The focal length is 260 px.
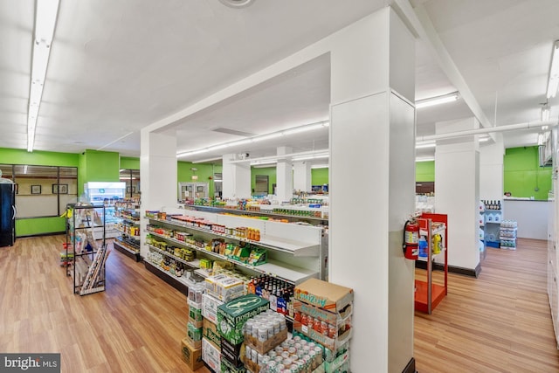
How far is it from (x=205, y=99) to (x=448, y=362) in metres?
4.92

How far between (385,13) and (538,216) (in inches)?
425

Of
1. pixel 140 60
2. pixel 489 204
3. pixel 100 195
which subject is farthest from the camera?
pixel 100 195

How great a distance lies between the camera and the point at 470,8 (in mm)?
2379

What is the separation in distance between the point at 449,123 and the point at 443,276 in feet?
10.6

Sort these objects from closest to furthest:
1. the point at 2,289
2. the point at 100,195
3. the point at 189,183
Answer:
the point at 2,289 → the point at 100,195 → the point at 189,183

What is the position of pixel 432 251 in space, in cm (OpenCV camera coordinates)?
(199, 84, 334)

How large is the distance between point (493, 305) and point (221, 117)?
6021 millimetres

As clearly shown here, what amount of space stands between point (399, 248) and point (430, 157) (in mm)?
13621

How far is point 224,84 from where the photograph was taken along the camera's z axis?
3.89 m

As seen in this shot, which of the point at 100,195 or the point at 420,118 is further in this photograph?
the point at 100,195

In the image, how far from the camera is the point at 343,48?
2443 mm

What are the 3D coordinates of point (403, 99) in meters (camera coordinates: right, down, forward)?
(1.09, -0.77, 2.27)

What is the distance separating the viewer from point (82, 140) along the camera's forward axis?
8094 millimetres

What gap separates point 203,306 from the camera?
2.68 m

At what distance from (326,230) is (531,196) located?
486 inches

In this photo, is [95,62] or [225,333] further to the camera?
[95,62]

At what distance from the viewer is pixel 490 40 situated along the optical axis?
287 cm

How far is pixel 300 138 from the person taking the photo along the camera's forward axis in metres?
8.13

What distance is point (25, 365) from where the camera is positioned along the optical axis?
274cm

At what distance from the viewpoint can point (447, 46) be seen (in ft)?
9.95

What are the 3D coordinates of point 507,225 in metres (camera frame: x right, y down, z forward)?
(6.79, 1.17, 7.64)

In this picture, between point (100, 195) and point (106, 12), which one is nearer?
point (106, 12)
